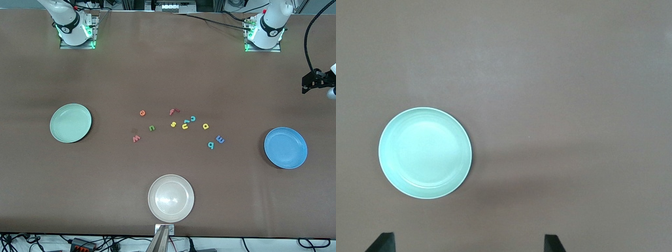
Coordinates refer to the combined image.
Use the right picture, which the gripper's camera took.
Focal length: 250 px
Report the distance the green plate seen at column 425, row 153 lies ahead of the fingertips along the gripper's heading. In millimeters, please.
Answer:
397 millimeters
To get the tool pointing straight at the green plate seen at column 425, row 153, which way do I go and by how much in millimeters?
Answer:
left: 125 millimeters; up: 1 millimeter
